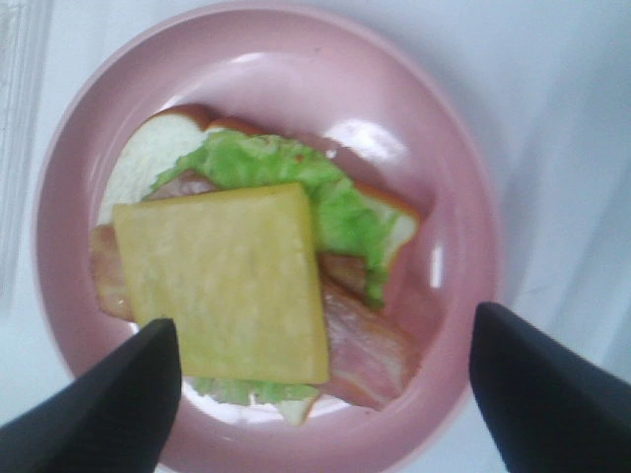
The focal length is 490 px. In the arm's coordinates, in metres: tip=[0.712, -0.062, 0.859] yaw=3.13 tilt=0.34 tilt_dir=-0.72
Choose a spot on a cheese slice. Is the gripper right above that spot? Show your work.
Cheese slice: pixel (223, 281)
Going straight down, the gripper lands at: (361, 272)
Error right in the image ≈ -0.055 m
Error up in the image ≈ -0.006 m
Image right, in the arm's axes = (cos(yaw), sin(yaw)) = (cos(3.13), sin(3.13)) = (-1.000, 0.012)
Image up, in the arm's axes = (-sin(yaw), cos(yaw)) = (-0.012, -1.000)
Move = error right × image right + error up × image up = -0.055 × (-1.000, 0.012) + (-0.006) × (-0.012, -1.000) = (0.055, 0.005) m
Goal = tip + move = (0.712, -0.062) + (0.055, 0.005) = (0.767, -0.057) m
Length of the move = √(0.055² + 0.005²) = 0.055 m
Lined up (within 0.02 m)? 0.055 ≥ 0.02, so no
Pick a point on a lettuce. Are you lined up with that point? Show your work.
Lettuce: pixel (295, 167)
Going straight down, the gripper lands at: (361, 272)
Error right in the image ≈ -0.027 m
Error up in the image ≈ 0.041 m
Image right, in the arm's axes = (cos(yaw), sin(yaw)) = (cos(3.13), sin(3.13)) = (-1.000, 0.012)
Image up, in the arm's axes = (-sin(yaw), cos(yaw)) = (-0.012, -1.000)
Move = error right × image right + error up × image up = -0.027 × (-1.000, 0.012) + 0.041 × (-0.012, -1.000) = (0.027, -0.041) m
Goal = tip + move = (0.712, -0.062) + (0.027, -0.041) = (0.739, -0.103) m
Length of the move = √(0.027² + (-0.041)²) = 0.049 m
Lined up (within 0.02 m)? 0.049 ≥ 0.02, so no
